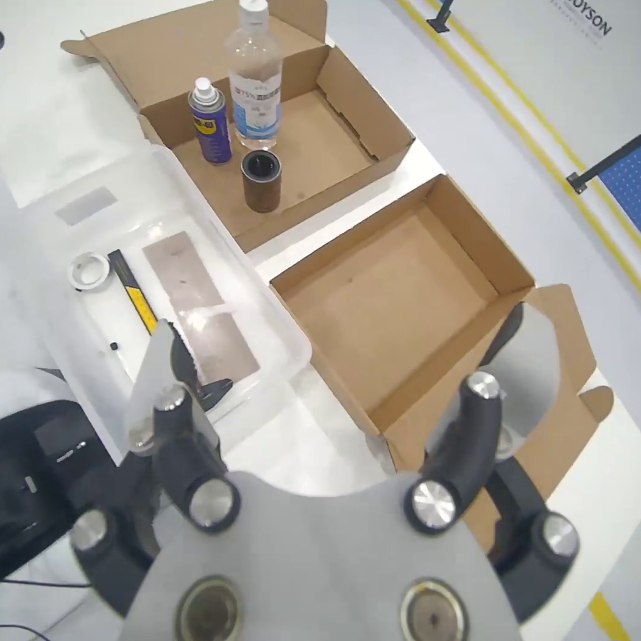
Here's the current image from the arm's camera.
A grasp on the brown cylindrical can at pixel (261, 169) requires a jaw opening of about 5 cm.
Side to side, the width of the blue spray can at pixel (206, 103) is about 4 cm.
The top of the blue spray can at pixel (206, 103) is 12 cm above the table.
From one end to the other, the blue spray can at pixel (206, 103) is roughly 11 cm.
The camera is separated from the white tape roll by 35 cm.
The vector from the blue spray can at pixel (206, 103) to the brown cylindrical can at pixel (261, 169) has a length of 10 cm.
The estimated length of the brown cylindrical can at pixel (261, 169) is 8 cm.
